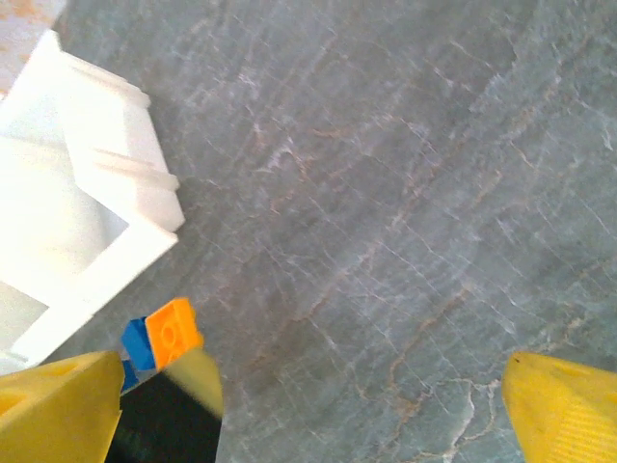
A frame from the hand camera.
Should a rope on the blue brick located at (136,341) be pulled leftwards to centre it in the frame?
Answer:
no
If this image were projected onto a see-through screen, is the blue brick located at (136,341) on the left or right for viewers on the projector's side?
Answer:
left
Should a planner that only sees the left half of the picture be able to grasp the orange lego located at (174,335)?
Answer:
yes
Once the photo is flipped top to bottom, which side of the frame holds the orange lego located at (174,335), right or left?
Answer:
left
